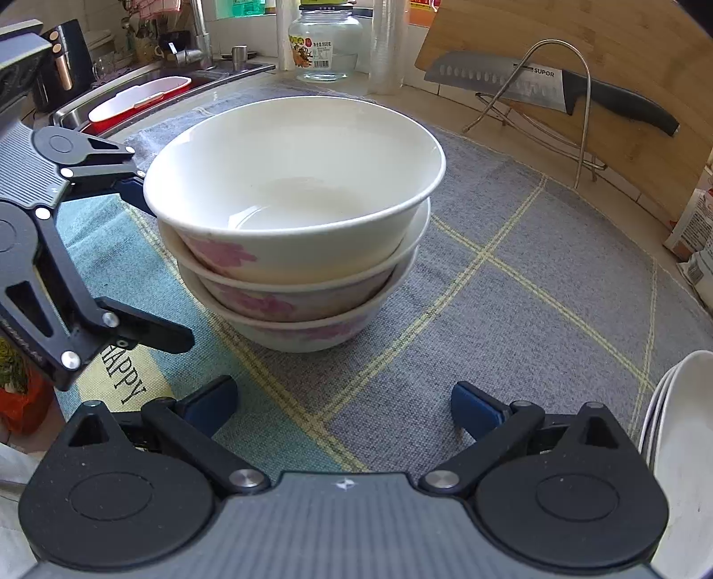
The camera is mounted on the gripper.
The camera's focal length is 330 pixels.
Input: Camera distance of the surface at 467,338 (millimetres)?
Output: Roughly 172mm.
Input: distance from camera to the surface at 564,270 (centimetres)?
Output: It's about 20.6cm away.
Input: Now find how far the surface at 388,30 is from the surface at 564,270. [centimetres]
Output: Approximately 37.3cm.
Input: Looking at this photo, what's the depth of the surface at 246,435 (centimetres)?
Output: Depth: 13.9cm.
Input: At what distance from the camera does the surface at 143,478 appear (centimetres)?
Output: Roughly 5.0cm from the viewpoint.
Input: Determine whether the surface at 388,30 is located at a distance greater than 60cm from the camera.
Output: no
